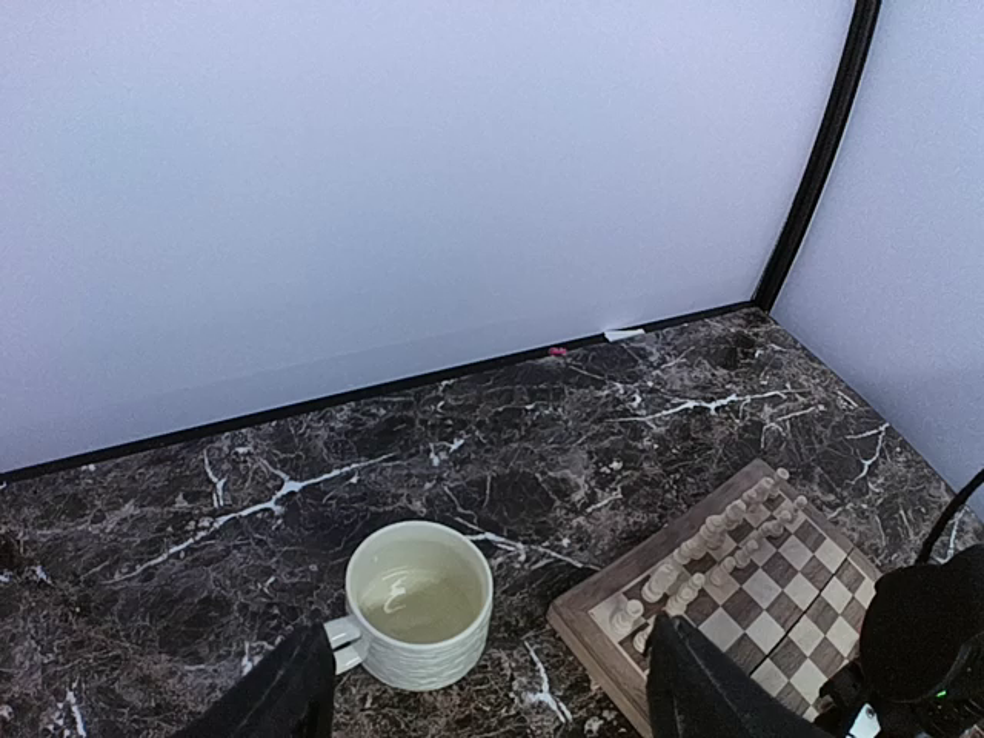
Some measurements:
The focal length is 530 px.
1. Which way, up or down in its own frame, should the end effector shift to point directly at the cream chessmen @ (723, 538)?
Go down.
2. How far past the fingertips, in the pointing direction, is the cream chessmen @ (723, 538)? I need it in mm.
Approx. 253 millimetres.
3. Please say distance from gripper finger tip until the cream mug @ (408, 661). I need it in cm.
roughly 23.1 centimetres
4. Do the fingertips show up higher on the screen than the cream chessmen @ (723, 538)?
No.
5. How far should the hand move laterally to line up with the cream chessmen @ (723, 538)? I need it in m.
Around 0.207 metres right.
